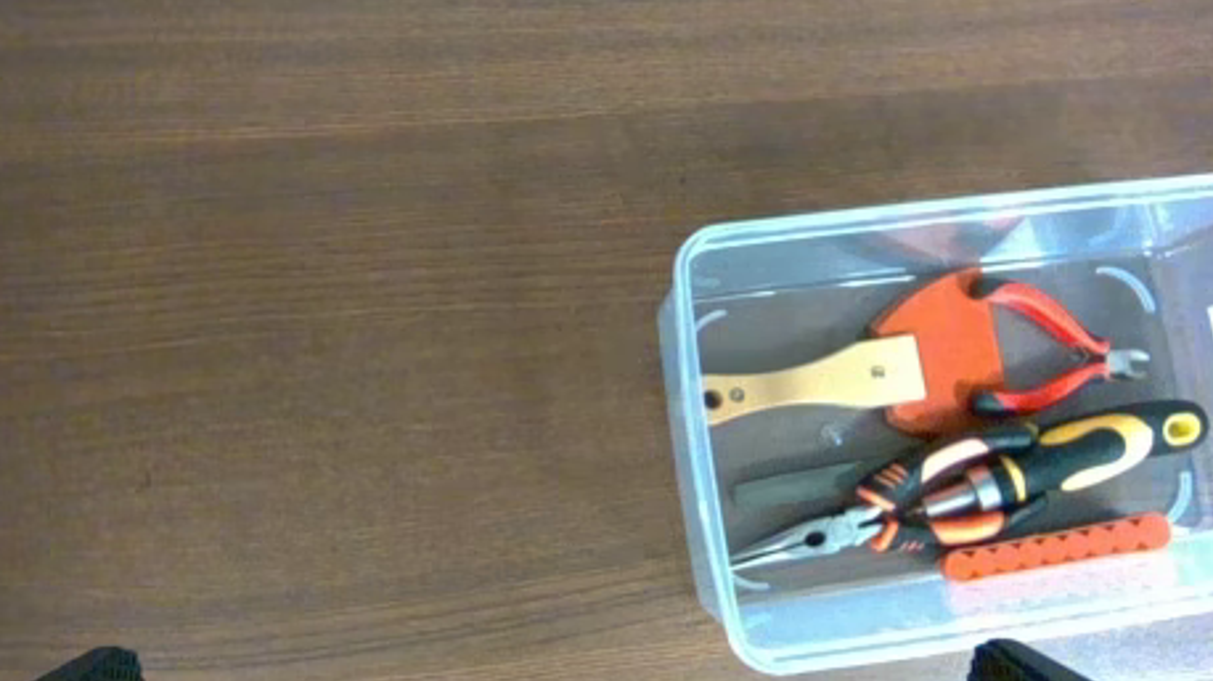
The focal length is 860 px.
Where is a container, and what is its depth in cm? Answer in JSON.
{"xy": [1209, 268], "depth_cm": 45.2}
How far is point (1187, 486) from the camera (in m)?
0.465
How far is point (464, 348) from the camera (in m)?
0.448
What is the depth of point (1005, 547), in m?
0.435
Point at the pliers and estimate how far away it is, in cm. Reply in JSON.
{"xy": [1108, 361], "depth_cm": 46.3}
